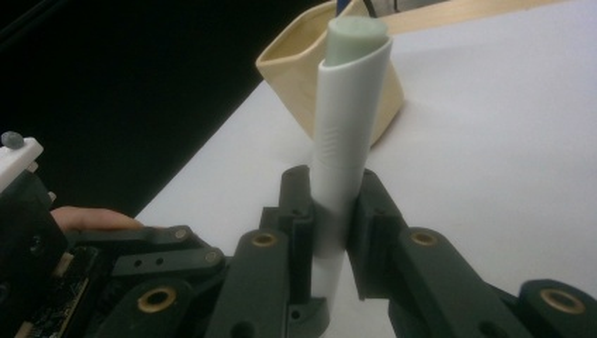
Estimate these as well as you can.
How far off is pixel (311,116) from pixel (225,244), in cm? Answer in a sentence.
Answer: The distance separating pixel (225,244) and pixel (311,116) is roughly 15.5 centimetres.
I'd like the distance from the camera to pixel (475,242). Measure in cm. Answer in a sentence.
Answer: The depth of pixel (475,242) is 17.9 centimetres.
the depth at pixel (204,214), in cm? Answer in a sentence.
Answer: The distance between the lens and pixel (204,214) is 37.1 centimetres.
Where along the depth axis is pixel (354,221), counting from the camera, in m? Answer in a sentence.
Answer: In this image, the depth of pixel (354,221) is roughly 0.085 metres.
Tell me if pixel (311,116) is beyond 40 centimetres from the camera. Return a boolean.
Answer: False
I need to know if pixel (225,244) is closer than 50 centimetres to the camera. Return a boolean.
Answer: True
